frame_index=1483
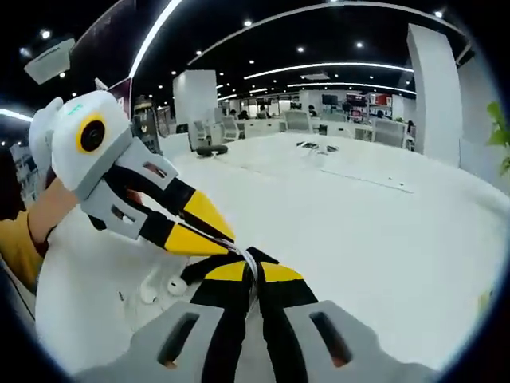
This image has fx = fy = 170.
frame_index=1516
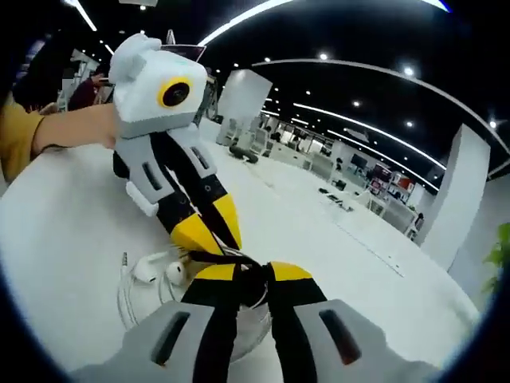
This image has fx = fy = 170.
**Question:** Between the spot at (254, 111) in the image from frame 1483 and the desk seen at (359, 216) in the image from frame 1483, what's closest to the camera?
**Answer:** Pretty sure it's the desk seen at (359, 216) in the image from frame 1483.

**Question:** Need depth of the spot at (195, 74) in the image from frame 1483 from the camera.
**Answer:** Somewhere near 3.80 metres.

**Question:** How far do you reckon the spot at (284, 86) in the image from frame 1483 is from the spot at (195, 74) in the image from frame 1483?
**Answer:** roughly 2.85 metres

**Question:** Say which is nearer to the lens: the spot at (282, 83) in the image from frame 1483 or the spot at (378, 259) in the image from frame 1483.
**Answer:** That's the spot at (378, 259) in the image from frame 1483.

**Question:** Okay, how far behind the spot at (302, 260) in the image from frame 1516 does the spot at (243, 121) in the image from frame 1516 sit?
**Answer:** The spot at (243, 121) in the image from frame 1516 sits 4.21 metres further back.

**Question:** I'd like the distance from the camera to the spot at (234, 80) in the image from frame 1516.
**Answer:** It's roughly 4.18 metres from the lens.

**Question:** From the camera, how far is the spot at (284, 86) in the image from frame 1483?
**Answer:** 4.77 metres.

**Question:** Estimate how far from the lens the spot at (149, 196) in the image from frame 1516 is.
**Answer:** The spot at (149, 196) in the image from frame 1516 sits about 0.11 metres away.

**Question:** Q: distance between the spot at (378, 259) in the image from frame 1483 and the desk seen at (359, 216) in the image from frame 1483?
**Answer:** roughly 0.08 metres

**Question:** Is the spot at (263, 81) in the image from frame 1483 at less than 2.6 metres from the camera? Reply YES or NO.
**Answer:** NO.

